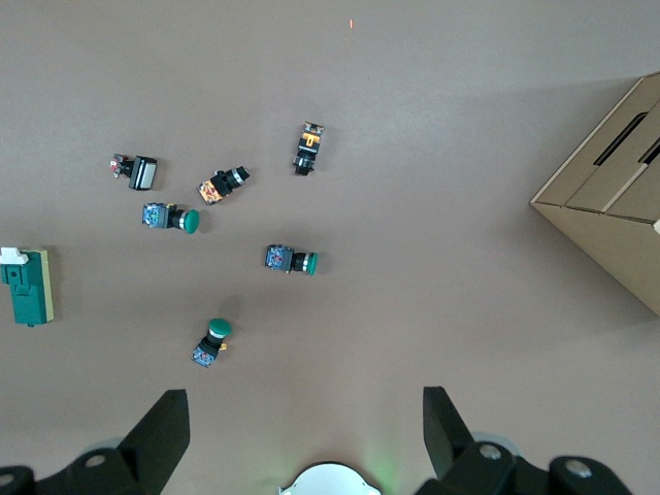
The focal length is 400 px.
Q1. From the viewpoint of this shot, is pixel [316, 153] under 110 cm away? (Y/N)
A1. Y

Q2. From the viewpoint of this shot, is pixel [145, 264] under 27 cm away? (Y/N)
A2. N

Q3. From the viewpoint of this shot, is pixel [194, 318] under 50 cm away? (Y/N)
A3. N

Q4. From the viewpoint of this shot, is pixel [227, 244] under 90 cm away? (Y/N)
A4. Y

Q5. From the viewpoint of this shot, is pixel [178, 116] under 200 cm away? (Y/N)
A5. Y

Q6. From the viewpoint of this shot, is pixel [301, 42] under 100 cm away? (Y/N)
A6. Y

